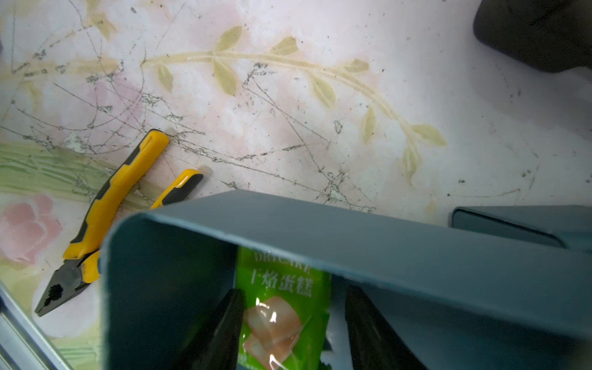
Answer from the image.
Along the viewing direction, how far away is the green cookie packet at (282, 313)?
9.1 cm
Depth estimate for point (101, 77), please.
16.8 cm
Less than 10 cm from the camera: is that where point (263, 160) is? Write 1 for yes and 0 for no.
0
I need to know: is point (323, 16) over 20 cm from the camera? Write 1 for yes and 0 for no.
0
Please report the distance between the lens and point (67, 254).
16.5 cm
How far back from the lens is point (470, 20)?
15.1 cm
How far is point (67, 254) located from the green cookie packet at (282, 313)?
18.9 cm
